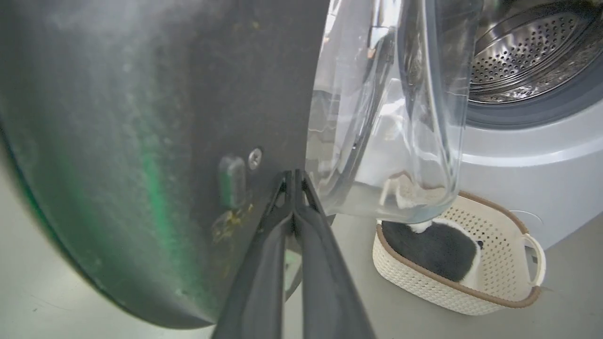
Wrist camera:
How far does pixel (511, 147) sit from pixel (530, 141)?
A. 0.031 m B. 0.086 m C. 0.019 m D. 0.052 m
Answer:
A
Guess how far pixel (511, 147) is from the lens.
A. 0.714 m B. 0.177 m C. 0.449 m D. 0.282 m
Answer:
C
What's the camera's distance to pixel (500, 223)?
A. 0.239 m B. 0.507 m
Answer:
B
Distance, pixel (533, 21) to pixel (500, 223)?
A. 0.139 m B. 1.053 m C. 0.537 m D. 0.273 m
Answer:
C
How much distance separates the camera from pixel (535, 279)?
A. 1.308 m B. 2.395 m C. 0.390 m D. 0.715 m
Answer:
C
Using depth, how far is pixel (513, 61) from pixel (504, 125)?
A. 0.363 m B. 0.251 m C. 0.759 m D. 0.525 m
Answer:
A
